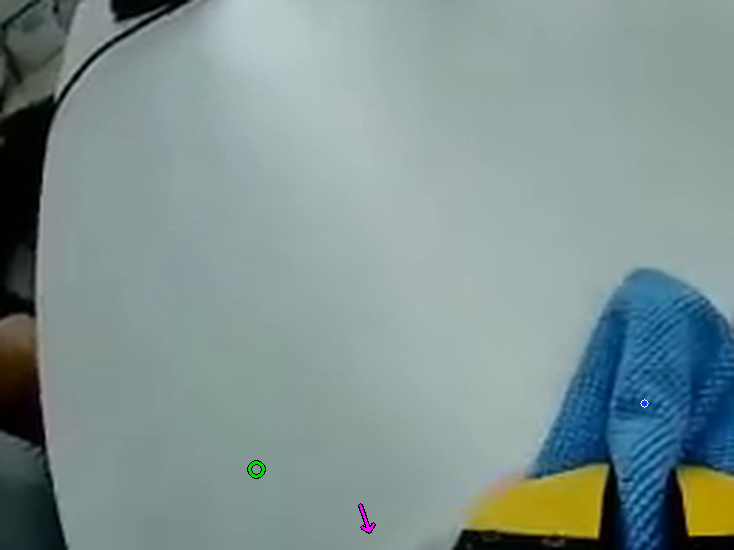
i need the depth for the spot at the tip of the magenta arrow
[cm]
Approx. 14.4 centimeters
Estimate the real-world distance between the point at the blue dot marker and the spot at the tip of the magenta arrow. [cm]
Approx. 7.7 centimeters
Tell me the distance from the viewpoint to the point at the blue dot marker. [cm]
Approx. 10.7 centimeters
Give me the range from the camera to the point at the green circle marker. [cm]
Approx. 16.5 centimeters
